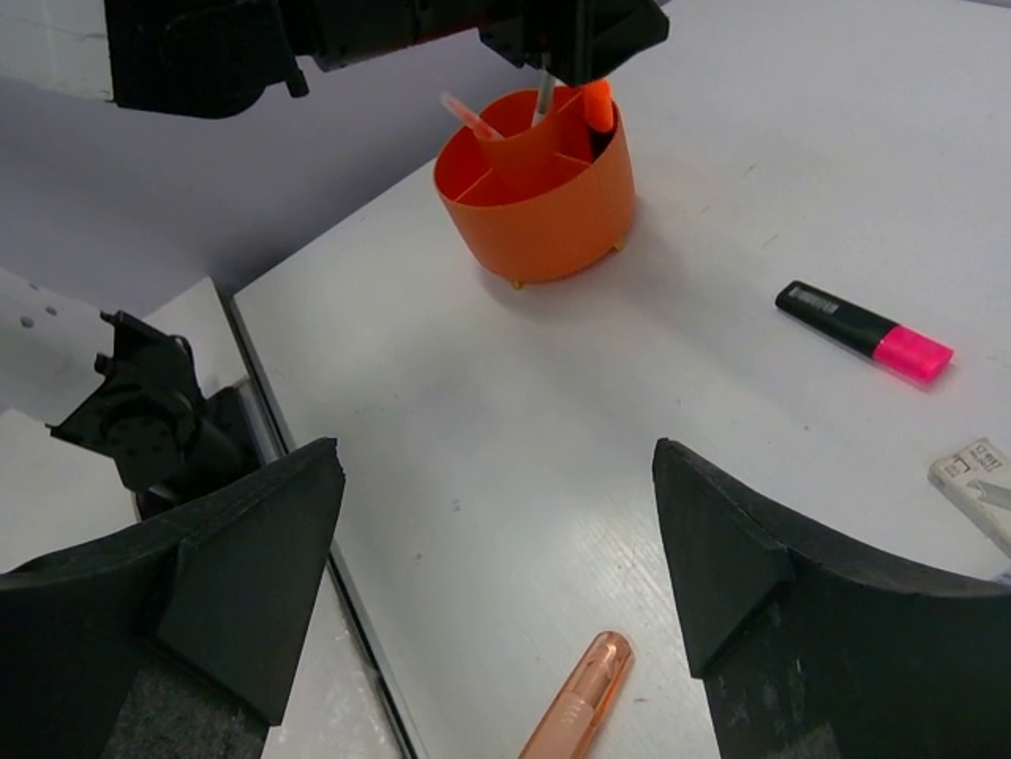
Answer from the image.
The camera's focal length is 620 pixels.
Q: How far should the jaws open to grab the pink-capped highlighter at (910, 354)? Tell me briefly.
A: Just about 1.0 inches.
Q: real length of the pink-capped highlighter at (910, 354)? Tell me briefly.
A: Best guess, 4.1 inches.
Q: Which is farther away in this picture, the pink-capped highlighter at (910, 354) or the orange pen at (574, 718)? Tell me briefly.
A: Farther: the pink-capped highlighter
